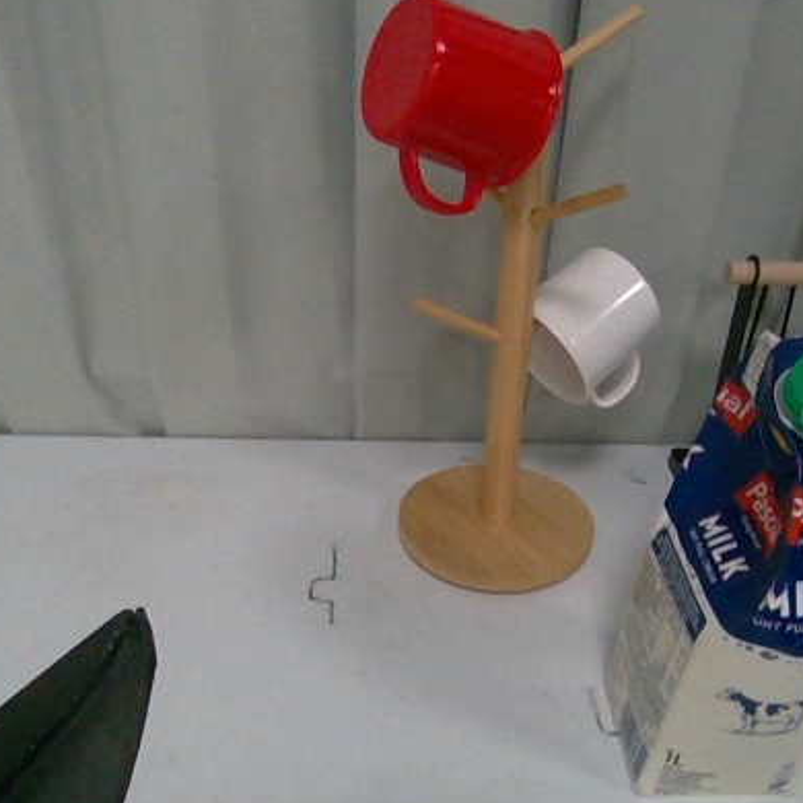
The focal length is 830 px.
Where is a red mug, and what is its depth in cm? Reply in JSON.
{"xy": [462, 87], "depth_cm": 34.2}
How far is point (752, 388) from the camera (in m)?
0.321
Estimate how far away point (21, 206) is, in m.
0.495
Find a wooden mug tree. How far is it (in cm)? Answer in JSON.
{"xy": [493, 526], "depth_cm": 51.7}
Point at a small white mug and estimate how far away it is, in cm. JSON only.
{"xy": [598, 309], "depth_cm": 45.5}
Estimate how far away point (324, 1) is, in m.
0.440
